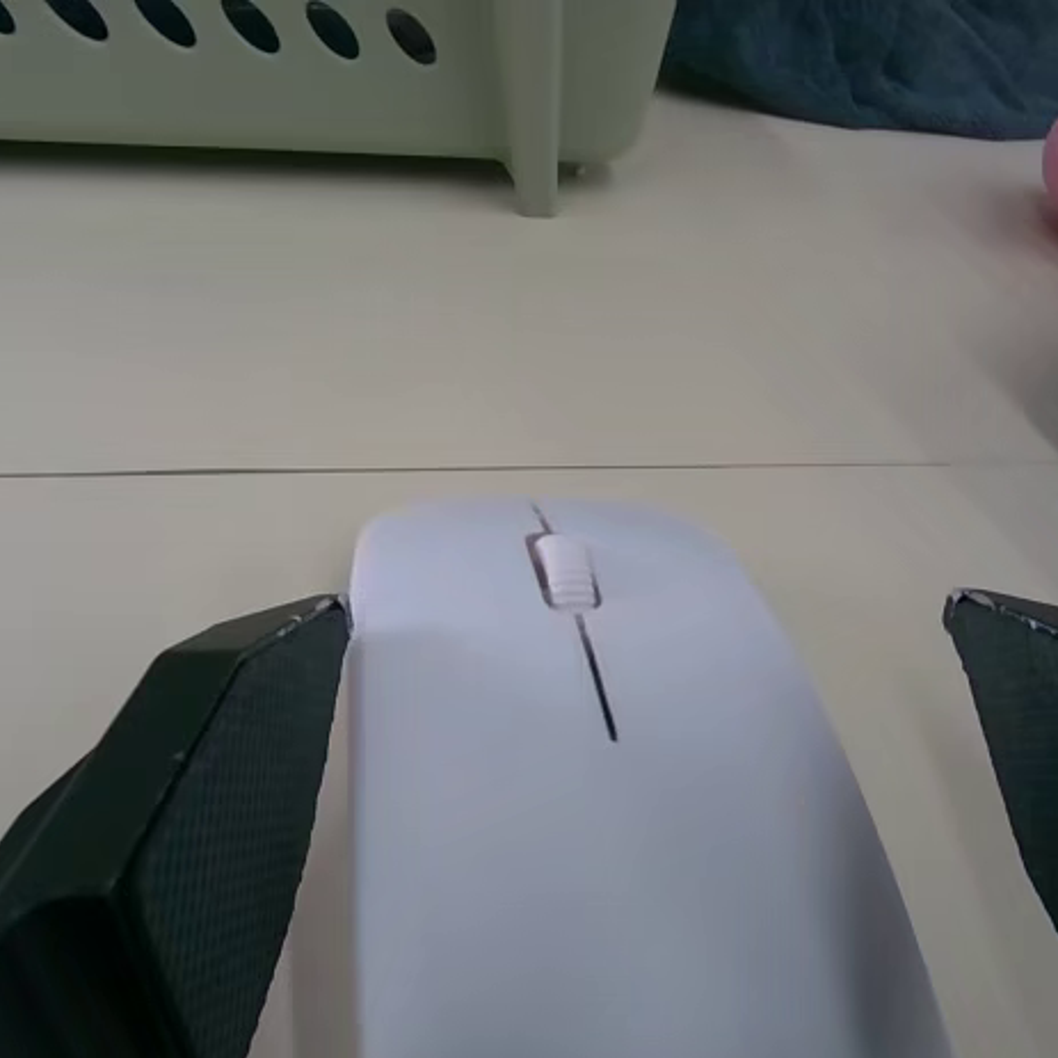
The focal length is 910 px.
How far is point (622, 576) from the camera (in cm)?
12.3
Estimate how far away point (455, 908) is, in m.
0.082
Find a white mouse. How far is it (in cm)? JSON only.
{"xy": [627, 892], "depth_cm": 8.4}
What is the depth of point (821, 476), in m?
0.180
